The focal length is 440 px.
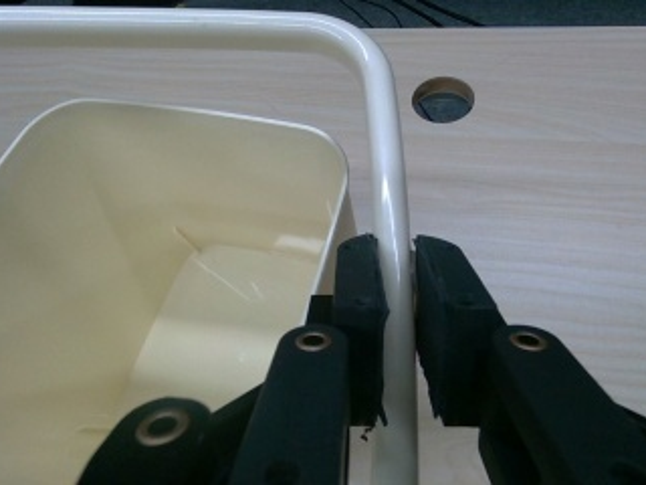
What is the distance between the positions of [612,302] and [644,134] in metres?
0.135

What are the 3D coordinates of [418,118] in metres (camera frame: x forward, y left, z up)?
(0.346, -0.077, 0.100)

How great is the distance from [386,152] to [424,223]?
0.676 feet

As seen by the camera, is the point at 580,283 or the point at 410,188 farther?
the point at 410,188

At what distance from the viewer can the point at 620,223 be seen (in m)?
0.274

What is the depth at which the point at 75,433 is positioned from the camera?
0.244m

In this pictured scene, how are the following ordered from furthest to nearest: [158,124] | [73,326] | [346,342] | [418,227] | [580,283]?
[418,227]
[580,283]
[73,326]
[158,124]
[346,342]

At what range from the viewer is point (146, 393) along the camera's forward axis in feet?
0.949

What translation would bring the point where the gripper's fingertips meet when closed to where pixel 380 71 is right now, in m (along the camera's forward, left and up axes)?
(0.008, 0.002, 0.053)

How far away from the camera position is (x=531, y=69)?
1.129 ft

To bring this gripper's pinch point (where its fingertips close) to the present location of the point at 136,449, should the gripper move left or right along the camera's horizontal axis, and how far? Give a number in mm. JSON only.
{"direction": "left", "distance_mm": 40}

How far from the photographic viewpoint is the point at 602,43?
34.1 centimetres

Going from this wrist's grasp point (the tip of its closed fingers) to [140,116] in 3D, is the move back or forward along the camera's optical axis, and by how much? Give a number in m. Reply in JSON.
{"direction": "forward", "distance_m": 0.099}

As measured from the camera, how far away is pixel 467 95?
1.170 feet

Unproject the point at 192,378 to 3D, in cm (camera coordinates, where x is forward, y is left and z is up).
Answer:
(28.8, 8.3, -8.7)

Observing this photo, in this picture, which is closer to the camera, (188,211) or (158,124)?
(158,124)

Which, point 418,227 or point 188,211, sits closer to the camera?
point 188,211

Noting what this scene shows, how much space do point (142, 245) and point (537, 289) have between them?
250 mm

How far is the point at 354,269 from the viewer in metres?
0.086

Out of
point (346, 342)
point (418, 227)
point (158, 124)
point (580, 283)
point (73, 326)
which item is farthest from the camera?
point (418, 227)

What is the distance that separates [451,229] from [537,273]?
63mm

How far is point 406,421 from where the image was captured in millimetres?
85

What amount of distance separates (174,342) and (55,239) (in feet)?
0.354

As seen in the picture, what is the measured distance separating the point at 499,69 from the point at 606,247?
172mm

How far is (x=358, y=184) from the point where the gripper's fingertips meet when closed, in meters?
0.226

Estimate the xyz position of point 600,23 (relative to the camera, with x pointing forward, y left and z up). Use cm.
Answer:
(116.2, -77.7, 61.5)

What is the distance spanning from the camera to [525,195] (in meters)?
0.297
